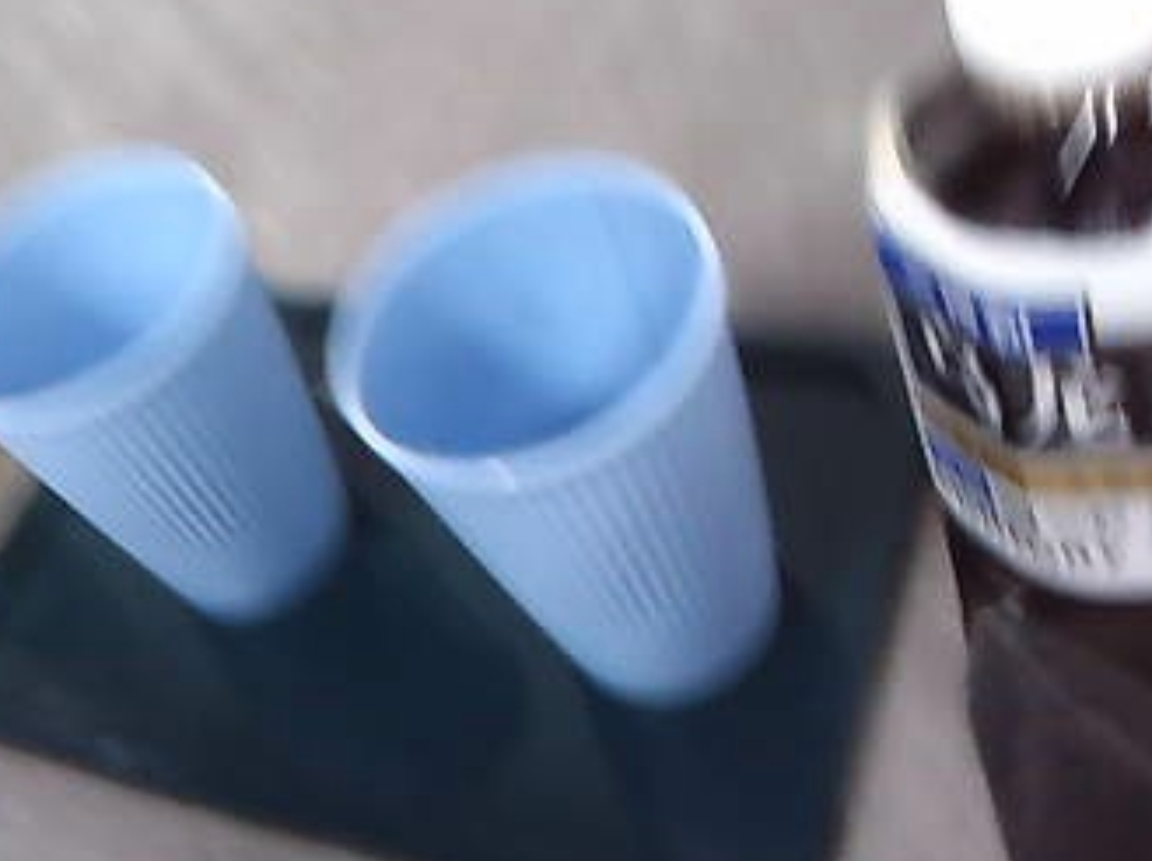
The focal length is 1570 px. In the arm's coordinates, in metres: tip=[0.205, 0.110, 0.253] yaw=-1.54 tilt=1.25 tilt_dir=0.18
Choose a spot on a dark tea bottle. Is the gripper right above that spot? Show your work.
Dark tea bottle: pixel (1101, 327)
Going straight down, the gripper lands: below the picture
Error right in the picture: about 0.064 m
Error up in the picture: about 0.078 m
Picture right, in the arm's axes = (cos(yaw), sin(yaw)) = (cos(-1.54), sin(-1.54)) = (0.031, -1.000)
Picture up, in the arm's axes = (-sin(yaw), cos(yaw)) = (1.000, 0.031)
Move = error right * picture right + error up * picture up = 0.064 * (0.031, -1.000) + 0.078 * (1.000, 0.031) = (0.080, -0.062) m
Target = tip + move = (0.205, 0.110) + (0.080, -0.062) = (0.285, 0.048) m
Distance to move = sqrt(0.080^2 + (-0.062)^2) = 0.101 m
Lined up (within 0.02 m)? 0.101 >= 0.02, so no
